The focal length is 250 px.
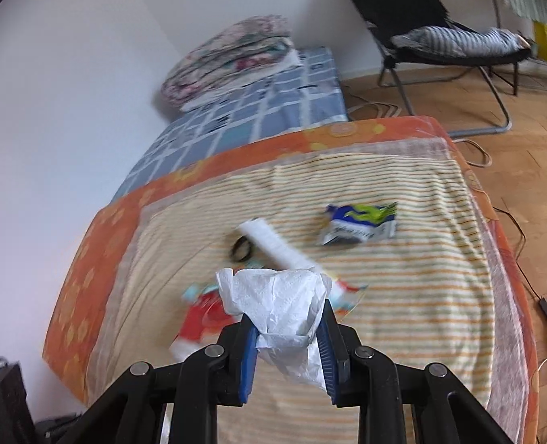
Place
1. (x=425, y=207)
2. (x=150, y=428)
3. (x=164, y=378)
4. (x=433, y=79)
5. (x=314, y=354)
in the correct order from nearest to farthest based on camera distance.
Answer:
(x=150, y=428)
(x=164, y=378)
(x=314, y=354)
(x=425, y=207)
(x=433, y=79)

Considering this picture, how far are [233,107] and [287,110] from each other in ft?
1.182

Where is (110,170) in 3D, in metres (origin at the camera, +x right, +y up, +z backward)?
(-0.763, 0.254, -0.968)

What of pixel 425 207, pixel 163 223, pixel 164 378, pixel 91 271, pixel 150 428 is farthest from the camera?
pixel 91 271

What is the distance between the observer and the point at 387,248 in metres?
0.265

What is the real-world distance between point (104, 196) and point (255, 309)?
1130mm

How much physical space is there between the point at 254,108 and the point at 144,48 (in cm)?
110.4

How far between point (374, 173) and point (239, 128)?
0.522 metres

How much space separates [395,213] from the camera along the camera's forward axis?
26.7 cm

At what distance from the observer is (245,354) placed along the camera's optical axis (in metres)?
0.074

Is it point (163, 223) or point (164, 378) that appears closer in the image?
point (164, 378)

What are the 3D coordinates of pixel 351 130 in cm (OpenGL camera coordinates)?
(15.9, 19.3, -47.5)

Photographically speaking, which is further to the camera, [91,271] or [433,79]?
[433,79]

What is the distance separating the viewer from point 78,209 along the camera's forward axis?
2.602ft

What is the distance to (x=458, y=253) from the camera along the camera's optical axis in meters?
0.226

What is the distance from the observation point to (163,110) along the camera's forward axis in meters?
1.314

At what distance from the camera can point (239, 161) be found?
0.540 metres

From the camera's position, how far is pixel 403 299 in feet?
0.733

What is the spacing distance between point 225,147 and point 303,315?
0.660 metres

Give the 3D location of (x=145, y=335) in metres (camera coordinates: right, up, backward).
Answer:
(-0.201, -0.171, -0.319)

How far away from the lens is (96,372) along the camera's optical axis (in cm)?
31.3

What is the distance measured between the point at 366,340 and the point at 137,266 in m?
0.418

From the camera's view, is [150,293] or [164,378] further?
[150,293]
